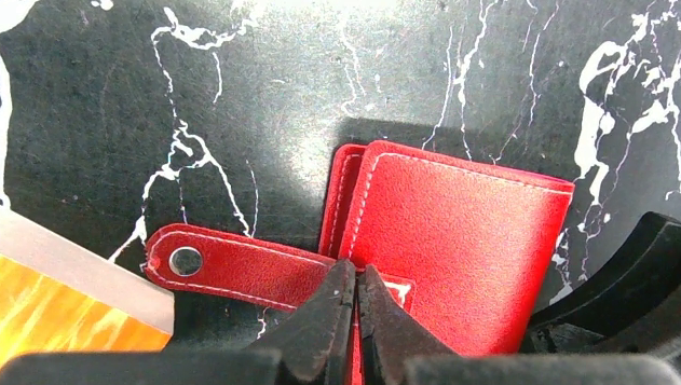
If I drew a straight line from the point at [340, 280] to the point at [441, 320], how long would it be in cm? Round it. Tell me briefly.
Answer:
Somewhere around 5 cm.
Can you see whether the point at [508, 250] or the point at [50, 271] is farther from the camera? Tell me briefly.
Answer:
The point at [508, 250] is farther.
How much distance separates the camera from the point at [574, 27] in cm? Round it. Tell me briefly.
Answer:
16 cm from the camera.
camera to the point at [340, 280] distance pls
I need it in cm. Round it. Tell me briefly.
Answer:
Depth: 12 cm.
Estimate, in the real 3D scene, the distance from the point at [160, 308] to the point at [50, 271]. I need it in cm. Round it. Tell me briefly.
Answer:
Just about 3 cm.
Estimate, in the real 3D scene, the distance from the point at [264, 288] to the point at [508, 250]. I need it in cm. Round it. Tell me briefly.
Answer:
Around 8 cm, point to point.
